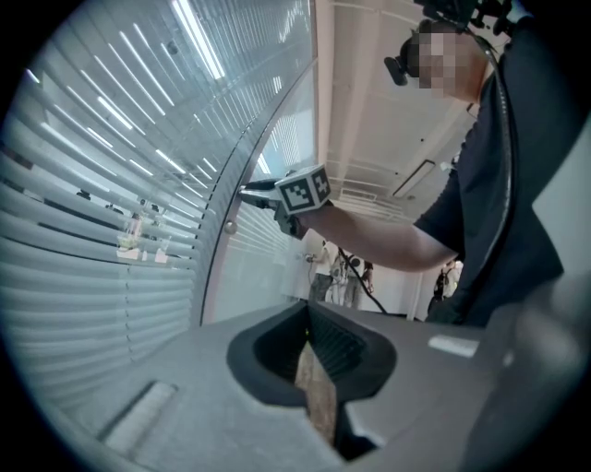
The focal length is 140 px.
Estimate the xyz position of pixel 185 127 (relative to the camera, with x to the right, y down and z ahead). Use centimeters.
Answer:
(-20.2, -19.4, 17.2)

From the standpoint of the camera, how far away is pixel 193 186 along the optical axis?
0.235 meters

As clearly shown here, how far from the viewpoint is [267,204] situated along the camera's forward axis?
0.306 metres

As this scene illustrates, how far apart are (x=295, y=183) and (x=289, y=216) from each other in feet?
0.284

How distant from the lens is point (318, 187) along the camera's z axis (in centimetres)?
22.9

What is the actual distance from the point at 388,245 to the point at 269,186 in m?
0.304

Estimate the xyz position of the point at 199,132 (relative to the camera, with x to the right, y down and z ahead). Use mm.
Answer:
(-195, -205, 204)

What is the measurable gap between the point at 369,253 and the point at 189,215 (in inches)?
15.12

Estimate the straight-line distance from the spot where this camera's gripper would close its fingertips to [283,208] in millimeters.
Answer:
212

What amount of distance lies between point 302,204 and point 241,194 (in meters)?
0.191

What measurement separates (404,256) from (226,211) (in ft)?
1.461

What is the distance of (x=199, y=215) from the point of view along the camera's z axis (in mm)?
267

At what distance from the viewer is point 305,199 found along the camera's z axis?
24.0 centimetres

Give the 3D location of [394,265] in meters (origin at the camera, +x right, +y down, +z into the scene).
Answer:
(0.220, 0.068, 0.275)

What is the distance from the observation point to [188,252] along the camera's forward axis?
0.823 feet

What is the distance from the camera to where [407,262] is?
260mm

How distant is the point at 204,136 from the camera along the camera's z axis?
0.221 m

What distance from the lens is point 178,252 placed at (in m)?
0.225

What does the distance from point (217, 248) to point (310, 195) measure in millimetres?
268
